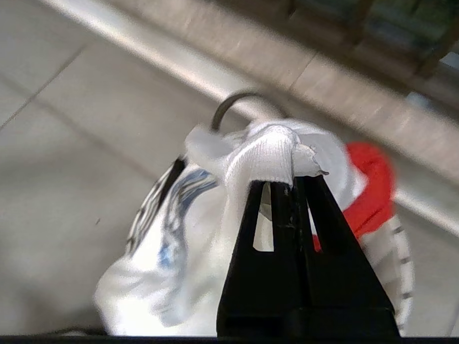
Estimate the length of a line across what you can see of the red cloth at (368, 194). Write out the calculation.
Actual size ≈ 11.2 cm
Edges: (368, 232), (369, 144)
Apparent size = √((369 − 368)² + (232 − 144)²) = 88 px
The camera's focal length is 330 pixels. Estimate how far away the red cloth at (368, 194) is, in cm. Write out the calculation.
Distance = focal length × actual size / apparent size = 330 × 11.2 / 88 = 42.0 cm
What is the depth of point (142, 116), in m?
0.88
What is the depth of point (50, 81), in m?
0.94
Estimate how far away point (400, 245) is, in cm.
40.1
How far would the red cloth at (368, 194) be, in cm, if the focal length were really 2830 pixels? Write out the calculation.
Distance = focal length × actual size / apparent size = 2830 × 11.2 / 88 = 360.2 cm
